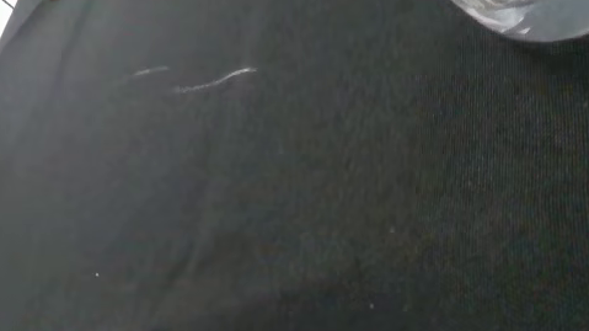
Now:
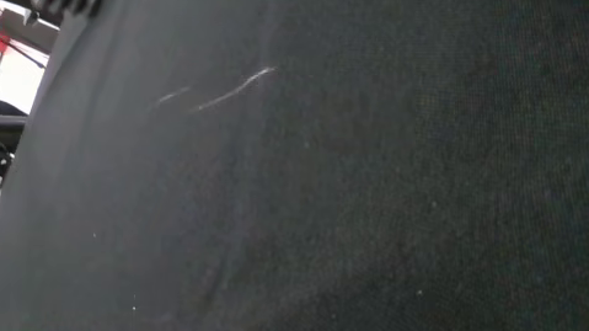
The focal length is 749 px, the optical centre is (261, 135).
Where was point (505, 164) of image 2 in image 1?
[457, 206]
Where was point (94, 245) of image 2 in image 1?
[58, 205]
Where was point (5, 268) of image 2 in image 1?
out of view
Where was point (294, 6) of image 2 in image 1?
[280, 13]
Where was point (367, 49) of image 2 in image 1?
[345, 73]
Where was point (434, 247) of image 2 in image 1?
[387, 268]
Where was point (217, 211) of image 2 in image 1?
[187, 196]
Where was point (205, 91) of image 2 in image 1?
[184, 77]
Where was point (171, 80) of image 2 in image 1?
[149, 57]
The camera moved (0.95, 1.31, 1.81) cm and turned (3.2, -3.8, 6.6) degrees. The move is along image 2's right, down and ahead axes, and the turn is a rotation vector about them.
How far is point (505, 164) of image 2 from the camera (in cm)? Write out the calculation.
In image 1: (457, 206)
Lens distortion: small
Without the rotation = (457, 206) rotated by (-3.2, 3.8, -6.6) degrees = (522, 224)
Shift in y = 224 - 164 = 60 px
Pixels from centre = 224 - 135 = 89 px
Depth = (focal length × move down - pixels from centre × move ahead) / shift = (749 × 1.31 - 89 × 1.81) / 60 = (981.19 - 161.09) / 60 = 820.1 / 60 = 13.7 cm
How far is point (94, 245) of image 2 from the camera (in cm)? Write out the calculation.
In image 1: (58, 205)
Lens distortion: small
Without the rotation = (58, 205) rotated by (-3.2, 3.8, -6.6) degrees = (121, 266)
Shift in x = 121 - 94 = 27 px
Pixels from centre = 121 - 261 = -140 px
Depth = (focal length × move right - pixels from centre × move ahead) / shift = (749 × 0.95 - (-140) × 1.81) / 27 = (711.55 - (-253.4)) / 27 = 964.95 / 27 = 35.7 cm
